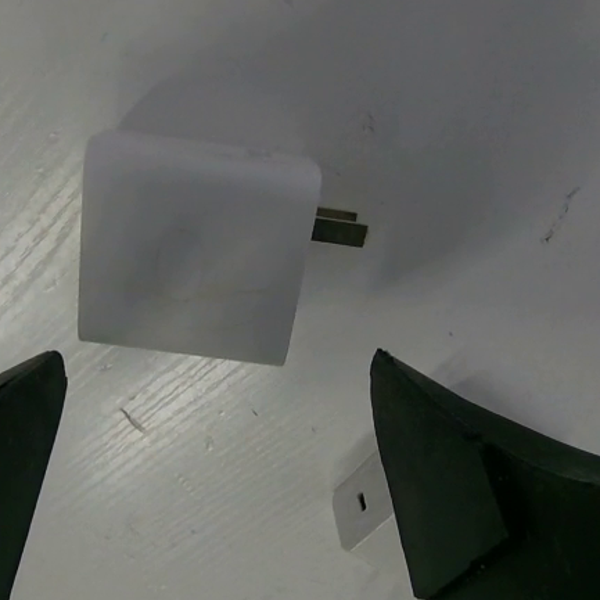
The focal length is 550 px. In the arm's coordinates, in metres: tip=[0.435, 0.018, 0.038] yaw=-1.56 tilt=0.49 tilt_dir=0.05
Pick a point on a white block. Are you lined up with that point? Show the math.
White block: pixel (197, 230)
Spot straight below the gripper: (219, 327)
Offset right in the image ~ -0.004 m
Offset up in the image ~ 0.040 m
Image right, in the arm's axes = (cos(yaw), sin(yaw)) = (cos(-1.56), sin(-1.56)) = (0.011, -1.000)
Image up, in the arm's axes = (-sin(yaw), cos(yaw)) = (1.000, 0.011)
Move = offset right * image right + offset up * image up = -0.004 * (0.011, -1.000) + 0.040 * (1.000, 0.011) = (0.040, 0.004) m
New position = tip + move = (0.435, 0.018) + (0.040, 0.004) = (0.475, 0.022) m
Length of the move = sqrt(0.040**2 + 0.004**2) = 0.040 m
Lined up (within 0.02 m)? 0.040 >= 0.02, so no
